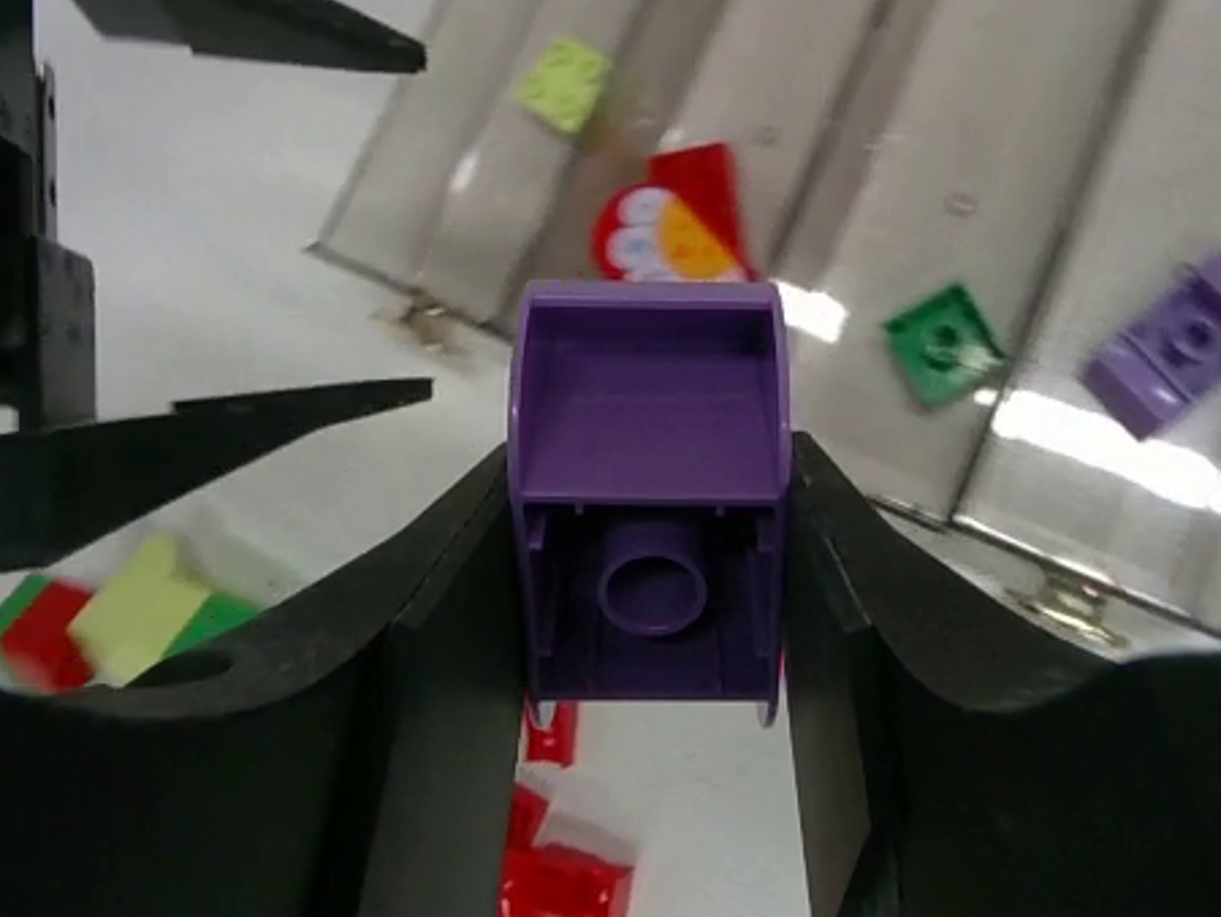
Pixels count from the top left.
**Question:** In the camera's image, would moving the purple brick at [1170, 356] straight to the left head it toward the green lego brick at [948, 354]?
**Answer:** yes

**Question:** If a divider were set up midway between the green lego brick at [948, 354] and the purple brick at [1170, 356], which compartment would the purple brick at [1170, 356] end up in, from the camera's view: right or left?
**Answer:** right

